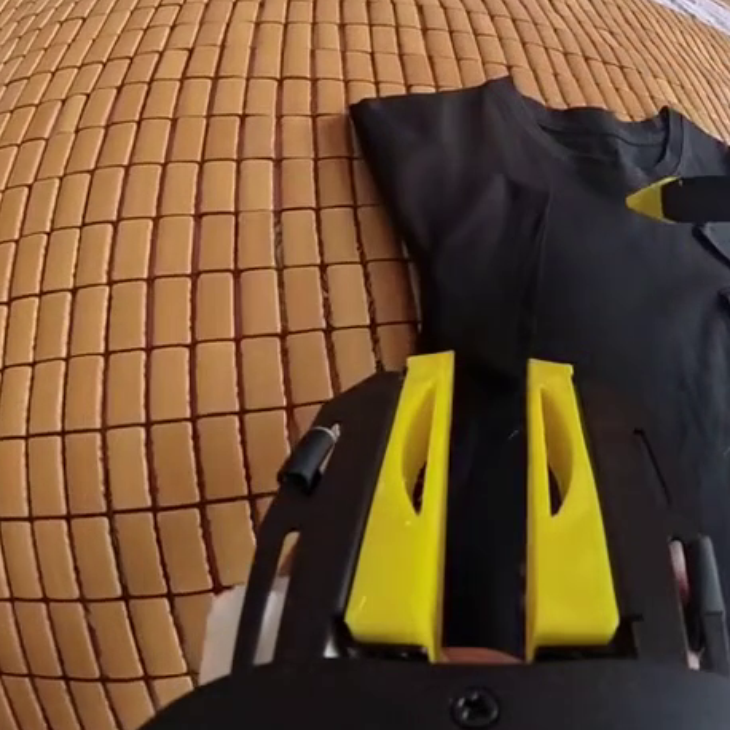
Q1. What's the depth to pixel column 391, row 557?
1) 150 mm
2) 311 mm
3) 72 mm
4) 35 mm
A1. 3)

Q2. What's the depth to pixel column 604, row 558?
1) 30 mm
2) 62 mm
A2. 2)

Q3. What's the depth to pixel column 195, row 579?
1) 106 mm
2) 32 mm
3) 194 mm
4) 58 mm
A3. 3)

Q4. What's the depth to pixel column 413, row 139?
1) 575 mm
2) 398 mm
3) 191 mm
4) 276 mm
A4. 4)

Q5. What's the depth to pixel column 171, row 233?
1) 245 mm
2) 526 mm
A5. 1)

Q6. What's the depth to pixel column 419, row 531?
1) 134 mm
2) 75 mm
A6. 2)

